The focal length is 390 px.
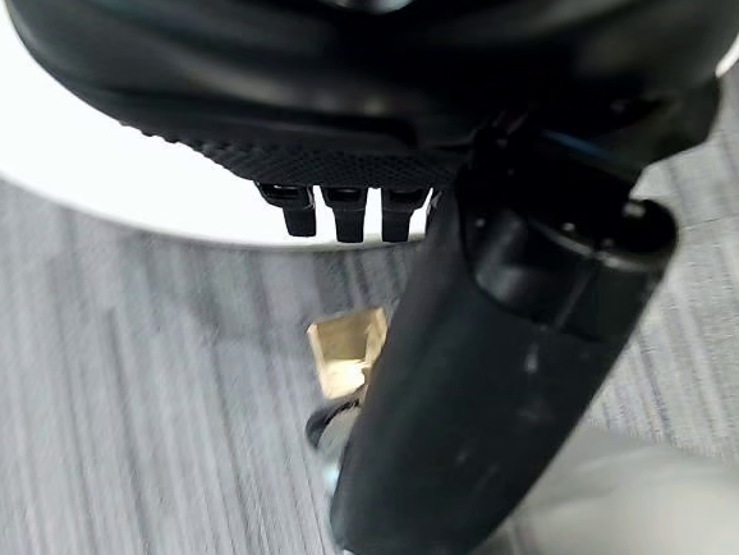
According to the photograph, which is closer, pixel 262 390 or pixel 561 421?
pixel 561 421

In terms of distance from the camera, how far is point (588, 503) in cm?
11.4

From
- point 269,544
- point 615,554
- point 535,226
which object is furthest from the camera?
point 269,544

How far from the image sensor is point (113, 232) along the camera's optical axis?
65.7 cm

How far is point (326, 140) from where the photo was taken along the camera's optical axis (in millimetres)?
62

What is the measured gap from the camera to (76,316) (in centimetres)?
63.2

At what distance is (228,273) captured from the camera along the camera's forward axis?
0.641 meters

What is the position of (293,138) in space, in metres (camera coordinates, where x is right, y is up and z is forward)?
(-0.012, 0.022, 0.063)

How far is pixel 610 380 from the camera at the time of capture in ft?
1.995

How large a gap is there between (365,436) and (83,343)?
2.335ft

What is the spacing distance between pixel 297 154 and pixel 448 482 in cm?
6.4

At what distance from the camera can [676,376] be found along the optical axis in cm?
60.7

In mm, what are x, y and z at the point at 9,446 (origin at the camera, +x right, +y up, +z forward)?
(-544, -257, 596)

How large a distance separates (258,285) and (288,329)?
0.086 m

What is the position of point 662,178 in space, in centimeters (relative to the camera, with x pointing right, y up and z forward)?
(51.7, 17.4, 67.0)

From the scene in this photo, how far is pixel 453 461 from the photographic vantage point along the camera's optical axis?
0.063 meters

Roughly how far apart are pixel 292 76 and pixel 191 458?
667 mm

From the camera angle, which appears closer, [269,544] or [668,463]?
[668,463]

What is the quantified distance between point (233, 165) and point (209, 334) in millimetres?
601

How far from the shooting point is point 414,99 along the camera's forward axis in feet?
0.174

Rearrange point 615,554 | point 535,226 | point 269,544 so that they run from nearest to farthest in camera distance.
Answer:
point 535,226 → point 615,554 → point 269,544

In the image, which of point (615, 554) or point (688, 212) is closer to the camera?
point (615, 554)

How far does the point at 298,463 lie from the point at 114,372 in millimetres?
319
